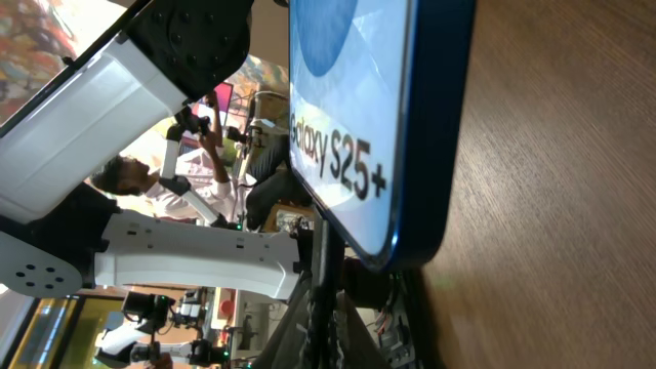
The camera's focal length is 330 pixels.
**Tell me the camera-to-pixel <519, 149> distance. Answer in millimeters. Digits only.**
333

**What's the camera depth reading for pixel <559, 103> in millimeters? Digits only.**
304

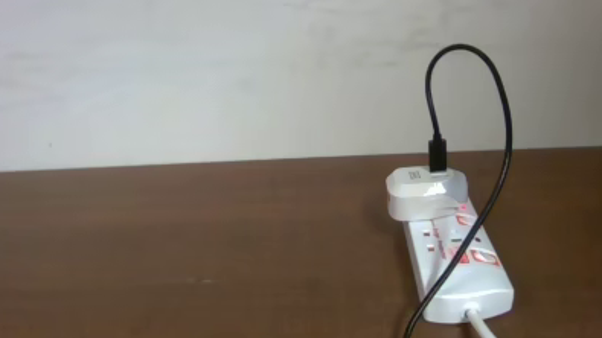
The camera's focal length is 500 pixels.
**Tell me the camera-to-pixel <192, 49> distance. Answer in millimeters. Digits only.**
589

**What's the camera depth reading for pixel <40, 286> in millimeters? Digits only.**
428

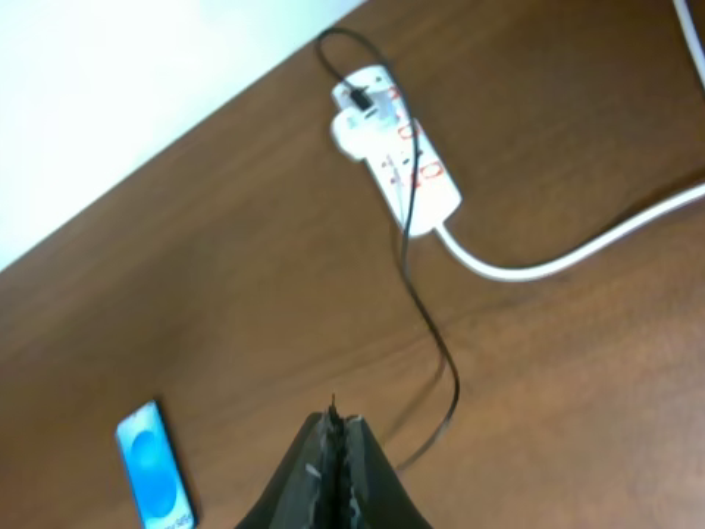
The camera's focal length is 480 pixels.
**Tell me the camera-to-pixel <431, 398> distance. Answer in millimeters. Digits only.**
467

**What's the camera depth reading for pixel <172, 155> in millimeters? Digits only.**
675

